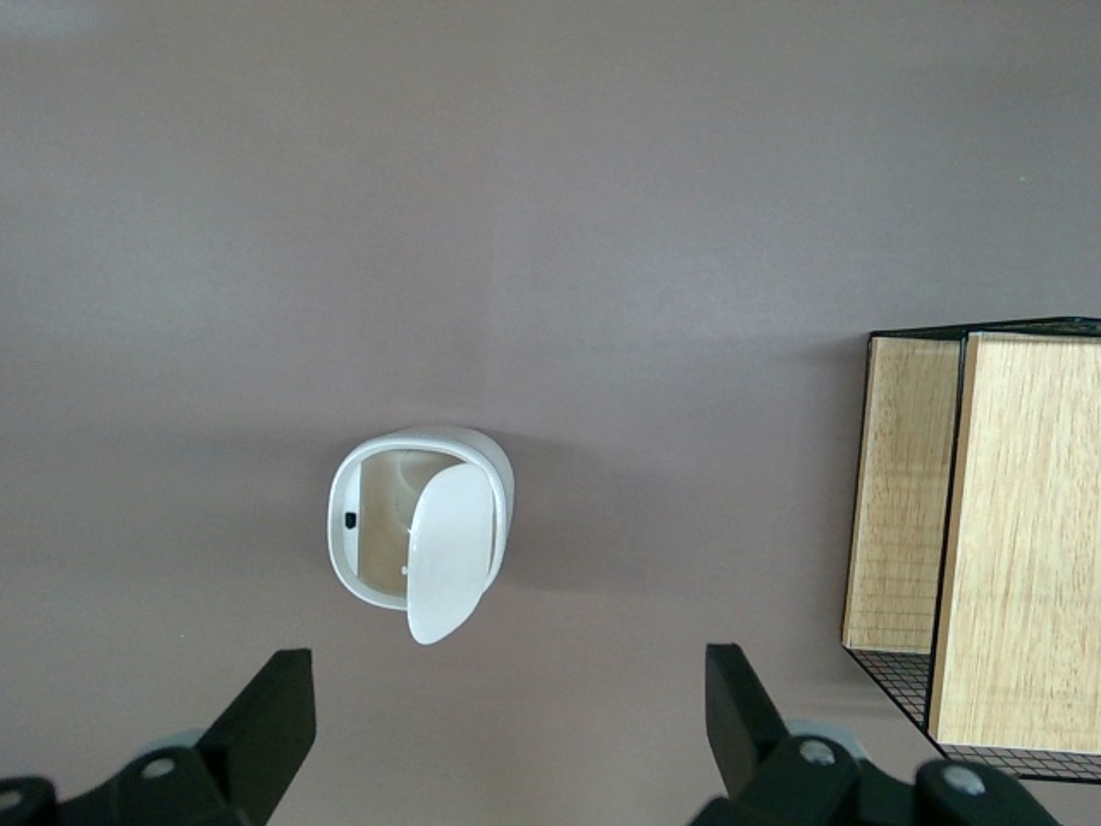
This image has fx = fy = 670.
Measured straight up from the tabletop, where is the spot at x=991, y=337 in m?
0.171
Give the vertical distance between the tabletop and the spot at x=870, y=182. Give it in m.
0.000
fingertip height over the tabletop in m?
0.472
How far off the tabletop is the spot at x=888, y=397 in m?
0.022
